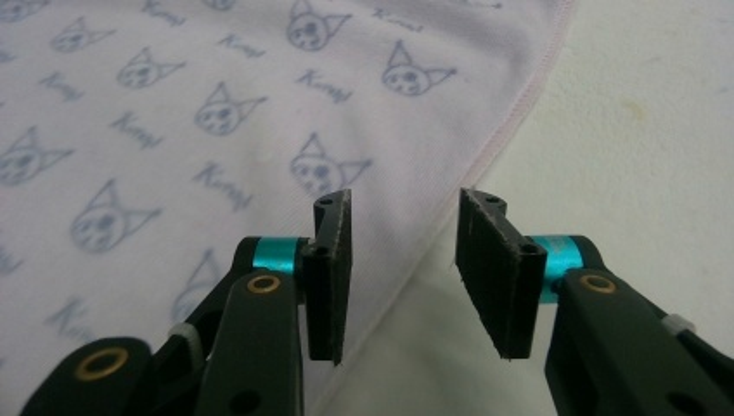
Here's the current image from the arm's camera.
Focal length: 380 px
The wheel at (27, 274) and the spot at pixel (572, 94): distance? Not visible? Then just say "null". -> null
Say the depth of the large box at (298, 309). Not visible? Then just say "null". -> null
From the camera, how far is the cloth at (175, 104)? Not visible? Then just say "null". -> 0.163 m
